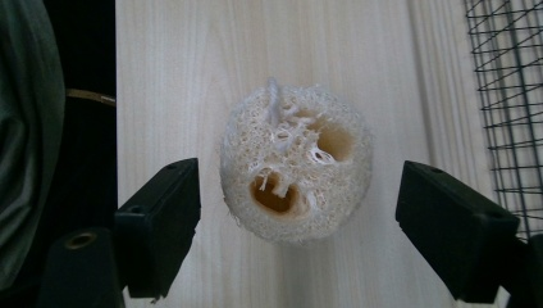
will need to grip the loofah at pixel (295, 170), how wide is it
5.7 centimetres.
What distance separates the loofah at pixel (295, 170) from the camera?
10.2 centimetres.
